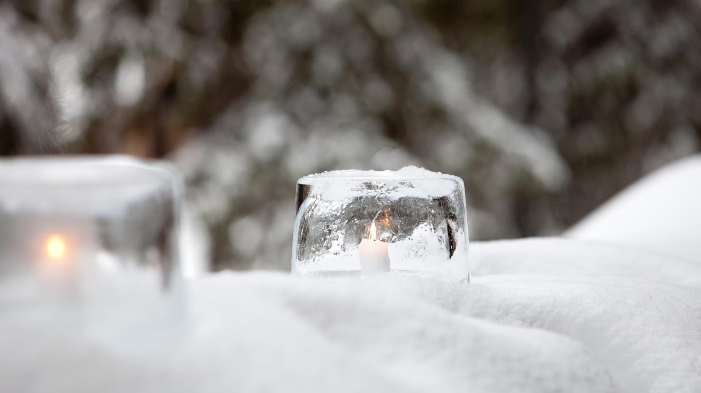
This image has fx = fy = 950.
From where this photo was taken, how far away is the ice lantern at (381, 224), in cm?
Its depth is about 119.1 cm.
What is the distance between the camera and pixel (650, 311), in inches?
Close to 44.9 in.
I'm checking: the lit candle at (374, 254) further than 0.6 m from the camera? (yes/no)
yes
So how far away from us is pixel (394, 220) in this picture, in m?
It's 1.190 m away.
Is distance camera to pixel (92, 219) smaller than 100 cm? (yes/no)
yes
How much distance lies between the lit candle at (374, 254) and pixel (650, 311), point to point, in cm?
About 33.9 cm apart.
